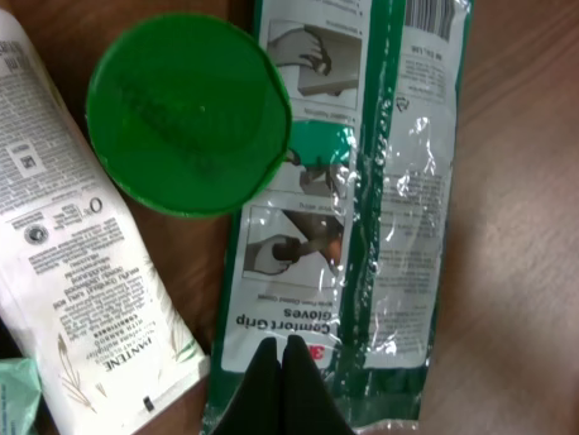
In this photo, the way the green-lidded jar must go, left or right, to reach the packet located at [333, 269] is right.
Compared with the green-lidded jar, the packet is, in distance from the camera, farther.
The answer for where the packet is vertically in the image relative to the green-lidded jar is down.
